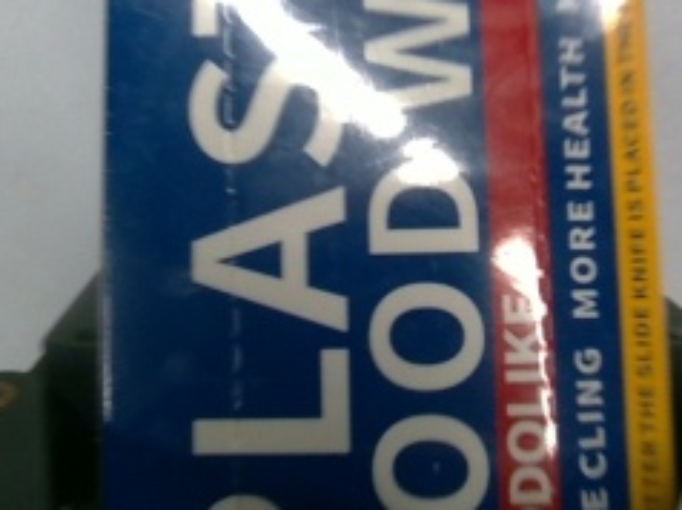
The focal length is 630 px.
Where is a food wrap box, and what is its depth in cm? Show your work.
Pixel: (388, 428)
Opposite edges: (107, 257), (657, 257)
Span in the image = 657 − 107 = 550 px
True span ≈ 4.9 cm
Distance = focal length × true span / span in the image = 630 × 4.9 / 550 = 5.6 cm
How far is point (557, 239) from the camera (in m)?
0.056
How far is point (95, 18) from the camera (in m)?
0.114
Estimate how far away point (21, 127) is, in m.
0.112
